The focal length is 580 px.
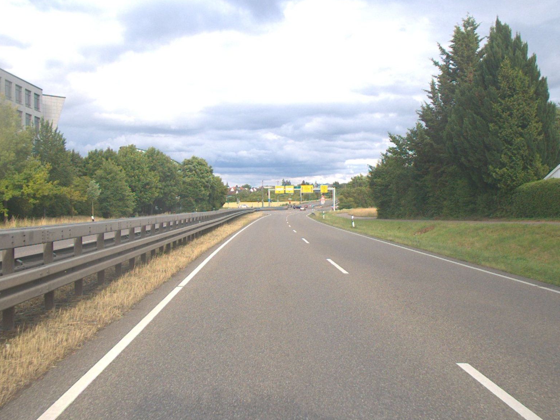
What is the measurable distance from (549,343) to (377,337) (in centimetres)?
195

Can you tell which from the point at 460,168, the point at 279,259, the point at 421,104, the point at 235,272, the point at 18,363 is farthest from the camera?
the point at 421,104

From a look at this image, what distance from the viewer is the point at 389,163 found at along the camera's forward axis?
6670cm

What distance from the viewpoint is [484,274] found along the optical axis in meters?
13.6

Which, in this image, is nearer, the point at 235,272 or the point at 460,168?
the point at 235,272

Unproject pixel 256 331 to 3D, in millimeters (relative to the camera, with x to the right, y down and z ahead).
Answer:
(-301, 1454, 7371)

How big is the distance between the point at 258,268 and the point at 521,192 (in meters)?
25.8

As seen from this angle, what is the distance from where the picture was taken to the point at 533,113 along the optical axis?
118 feet

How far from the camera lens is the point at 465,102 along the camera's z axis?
38.7 meters

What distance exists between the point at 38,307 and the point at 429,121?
146 feet

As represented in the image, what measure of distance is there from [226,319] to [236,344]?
130 cm

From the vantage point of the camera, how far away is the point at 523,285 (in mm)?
11824

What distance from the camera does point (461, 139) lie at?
3751 centimetres

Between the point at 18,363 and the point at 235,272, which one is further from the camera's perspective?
the point at 235,272

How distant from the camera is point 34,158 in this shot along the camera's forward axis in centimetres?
5232

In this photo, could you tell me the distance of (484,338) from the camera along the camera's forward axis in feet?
22.7

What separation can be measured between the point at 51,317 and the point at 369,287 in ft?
19.4

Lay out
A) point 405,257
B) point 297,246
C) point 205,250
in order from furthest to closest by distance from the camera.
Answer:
point 297,246
point 205,250
point 405,257

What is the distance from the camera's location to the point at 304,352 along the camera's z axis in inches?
247

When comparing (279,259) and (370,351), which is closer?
(370,351)

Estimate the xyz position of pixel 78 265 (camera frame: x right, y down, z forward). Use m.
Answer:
(-2.80, 0.74, 8.13)

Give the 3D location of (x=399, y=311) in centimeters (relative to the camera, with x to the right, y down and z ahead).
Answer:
(178, 145, 871)

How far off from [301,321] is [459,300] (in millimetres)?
3198
